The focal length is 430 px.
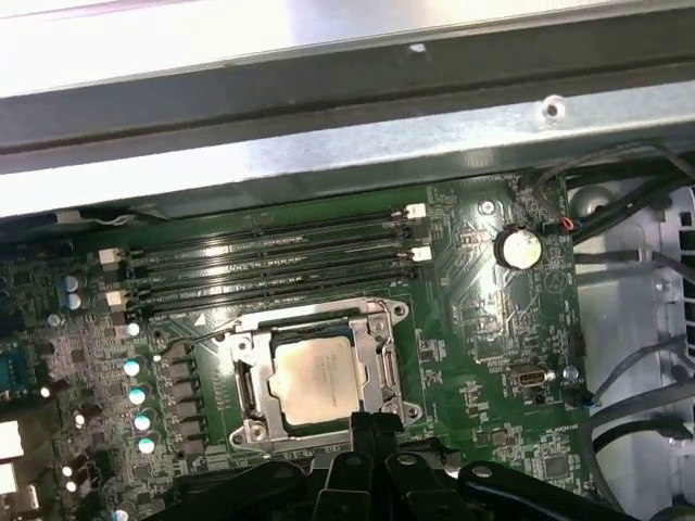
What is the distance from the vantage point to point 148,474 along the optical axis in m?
0.23

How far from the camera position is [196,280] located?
22.2 cm

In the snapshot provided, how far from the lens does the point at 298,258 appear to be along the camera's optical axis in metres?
0.22

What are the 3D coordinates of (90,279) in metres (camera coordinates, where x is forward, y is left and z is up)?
(0.222, 0.133, -0.007)

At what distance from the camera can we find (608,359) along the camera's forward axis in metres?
0.25

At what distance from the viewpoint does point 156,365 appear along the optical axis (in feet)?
0.74

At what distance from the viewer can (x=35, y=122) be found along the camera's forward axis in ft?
0.23

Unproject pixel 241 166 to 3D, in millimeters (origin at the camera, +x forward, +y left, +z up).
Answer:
(72, 18, 17)

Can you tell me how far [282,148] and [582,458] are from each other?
253 millimetres

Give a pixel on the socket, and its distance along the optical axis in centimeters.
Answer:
[252,382], 22.3 centimeters

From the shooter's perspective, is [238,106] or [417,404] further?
[417,404]

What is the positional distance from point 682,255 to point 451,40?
23.8cm

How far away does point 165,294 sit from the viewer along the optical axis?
22.2 cm

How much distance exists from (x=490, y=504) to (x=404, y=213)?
13.8cm

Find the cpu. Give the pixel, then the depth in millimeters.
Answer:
(316, 376), 221 millimeters

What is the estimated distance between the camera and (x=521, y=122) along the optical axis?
73 mm

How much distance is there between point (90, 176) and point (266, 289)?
0.15 metres

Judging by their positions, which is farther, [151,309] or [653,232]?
[653,232]

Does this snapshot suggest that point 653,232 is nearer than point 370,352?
No
